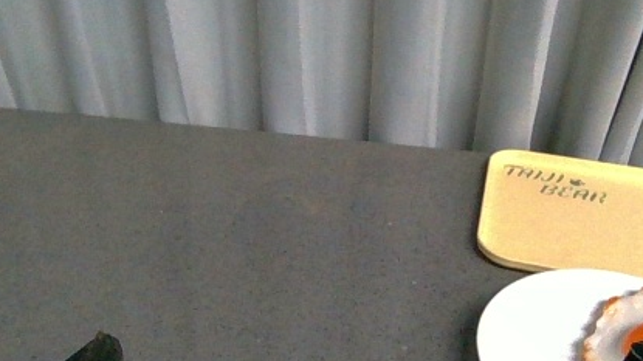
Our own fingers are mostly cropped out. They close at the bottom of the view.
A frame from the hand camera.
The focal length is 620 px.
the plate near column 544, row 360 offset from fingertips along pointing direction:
25.1 centimetres
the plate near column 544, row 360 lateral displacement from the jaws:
right by 15.6 centimetres
